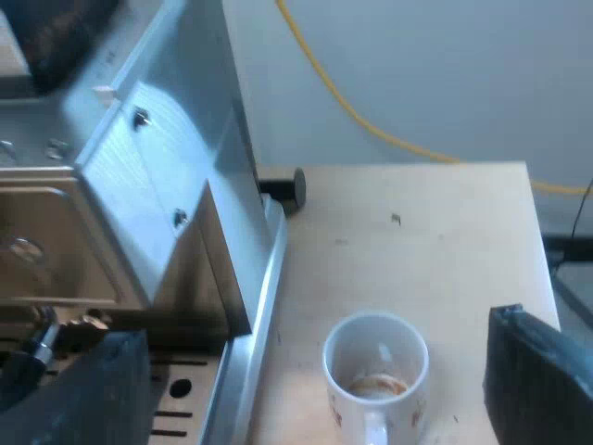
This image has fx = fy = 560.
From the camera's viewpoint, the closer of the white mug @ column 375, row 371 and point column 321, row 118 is the white mug @ column 375, row 371.
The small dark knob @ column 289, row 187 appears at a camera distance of 66.2 cm.
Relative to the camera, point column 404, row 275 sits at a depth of 60.2 cm.
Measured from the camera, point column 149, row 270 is 31.5 cm away.
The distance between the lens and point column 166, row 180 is 33.5 cm.
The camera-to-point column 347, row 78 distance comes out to 116.1 cm.
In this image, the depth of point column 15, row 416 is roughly 7.3 cm.
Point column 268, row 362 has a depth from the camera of 54.7 cm.
